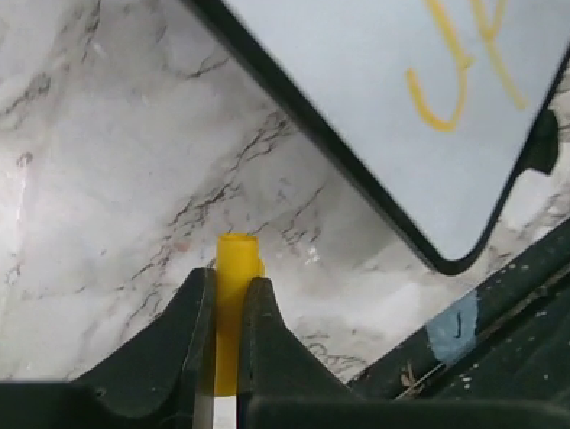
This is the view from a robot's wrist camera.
1. What's the straight distance from the yellow cap at pixel 237,254 over to pixel 106,138?
1: 16.8 centimetres
2: 6.3 centimetres
3: 3.8 centimetres
4: 10.3 centimetres
4: 10.3 centimetres
2. What's the straight distance from pixel 122,234 over to pixel 271,313?
1: 26.5 centimetres
2: 12.2 centimetres
2: 12.2 centimetres
3. What's the straight distance from pixel 411,271 over to pixel 476,73?
1: 9.9 centimetres
2: 20.8 centimetres
1: 9.9 centimetres
4. What's the straight distance from pixel 295,5 over to pixel 23,87?
1: 6.1 centimetres
2: 12.5 centimetres
3: 8.7 centimetres
2: 12.5 centimetres
